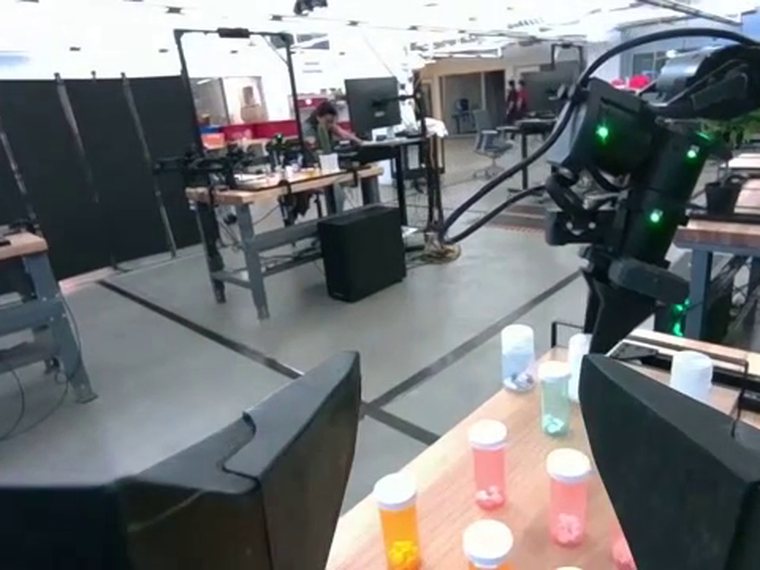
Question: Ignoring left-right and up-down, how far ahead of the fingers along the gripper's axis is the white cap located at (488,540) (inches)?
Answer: About 5 in

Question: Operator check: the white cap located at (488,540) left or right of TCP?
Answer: Right

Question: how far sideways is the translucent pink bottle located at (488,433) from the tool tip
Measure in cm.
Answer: Right: 3 cm

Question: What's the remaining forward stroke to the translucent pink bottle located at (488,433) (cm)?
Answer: About 21 cm

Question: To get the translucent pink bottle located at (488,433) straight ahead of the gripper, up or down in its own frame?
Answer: Down

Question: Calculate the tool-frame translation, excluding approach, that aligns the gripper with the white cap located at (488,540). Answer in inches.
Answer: Right: 1 in, down: 6 in

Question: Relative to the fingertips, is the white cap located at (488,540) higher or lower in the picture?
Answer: Lower

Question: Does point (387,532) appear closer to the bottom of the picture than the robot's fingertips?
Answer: Yes

